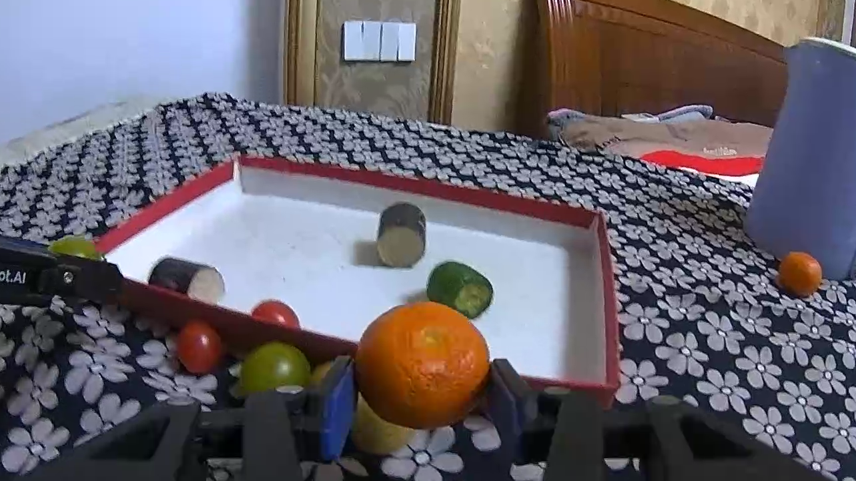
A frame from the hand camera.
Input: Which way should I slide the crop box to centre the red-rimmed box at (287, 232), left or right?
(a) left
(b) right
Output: a
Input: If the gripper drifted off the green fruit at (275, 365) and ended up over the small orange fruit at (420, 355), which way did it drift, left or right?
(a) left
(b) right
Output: b
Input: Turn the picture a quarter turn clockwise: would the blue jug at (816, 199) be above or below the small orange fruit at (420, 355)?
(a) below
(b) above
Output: a
